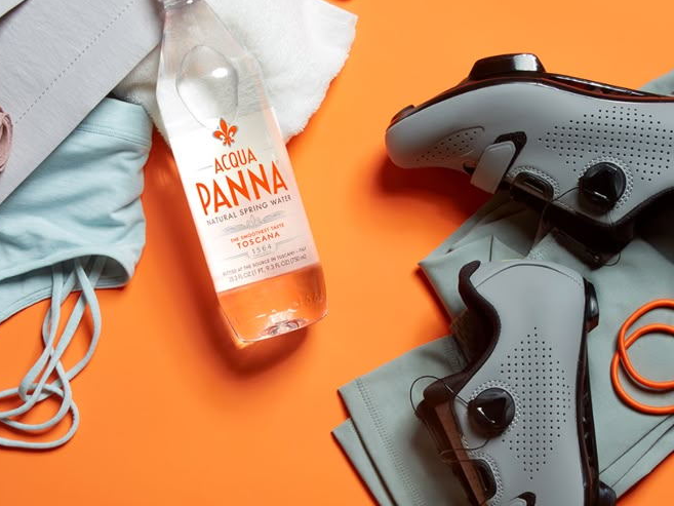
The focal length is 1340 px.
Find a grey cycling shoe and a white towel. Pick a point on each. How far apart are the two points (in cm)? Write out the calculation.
Grey cycling shoe: at (527, 433), depth ~ 89.1 cm
White towel: at (271, 35), depth ~ 90.3 cm
Gap in the image plane ~ 31.8 cm
Depth gap = 90.3 - 89.1 = 1.2 cm
Total distance = sqrt(gap in the image plane**2 + depth gap**2) = sqrt(31.8**2 + 1.2**2) = 31.8 cm
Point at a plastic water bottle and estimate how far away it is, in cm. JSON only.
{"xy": [234, 165], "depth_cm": 89.5}
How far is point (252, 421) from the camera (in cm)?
95.3
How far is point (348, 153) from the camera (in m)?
0.962
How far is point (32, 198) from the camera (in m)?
0.925
